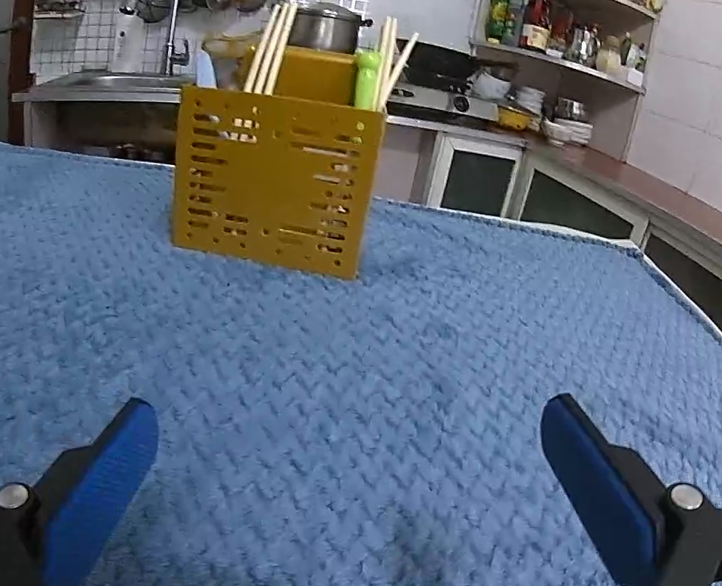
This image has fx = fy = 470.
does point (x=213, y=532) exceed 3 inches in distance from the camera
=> yes
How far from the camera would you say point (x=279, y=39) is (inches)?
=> 13.8 inches
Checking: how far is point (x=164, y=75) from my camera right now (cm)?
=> 134.3 centimetres
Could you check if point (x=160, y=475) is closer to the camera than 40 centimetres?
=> yes
